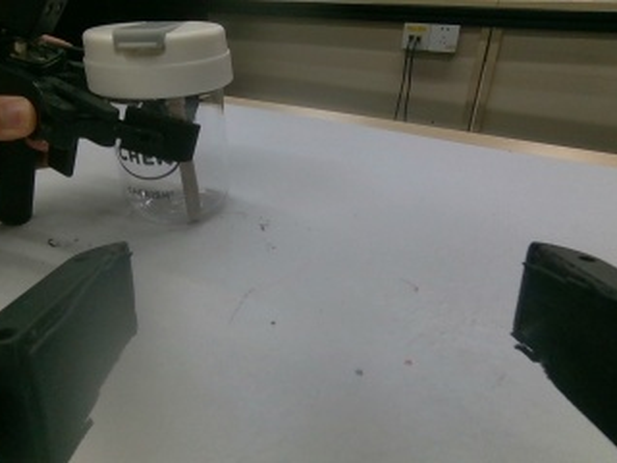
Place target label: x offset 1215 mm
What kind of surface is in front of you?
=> A white tabletop with small marks
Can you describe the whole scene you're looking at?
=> A pale, slightly marked tabletop stretches out between two dark gripper jaws at the sides of the view. At the upper left, a clear container with a white lid and dark lettering stands next to a black mechanical gripper, with part of a hand at the edge. Behind the table is a beige panelled wall with sockets and dark cables.
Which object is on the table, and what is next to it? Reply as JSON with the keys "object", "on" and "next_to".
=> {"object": "clear container with a white lid", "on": "white table", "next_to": "black mechanical gripper"}
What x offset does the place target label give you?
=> 1215 mm
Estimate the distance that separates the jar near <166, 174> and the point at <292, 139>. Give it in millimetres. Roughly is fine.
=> 189 mm
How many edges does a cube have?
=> A cube has 12 edges.
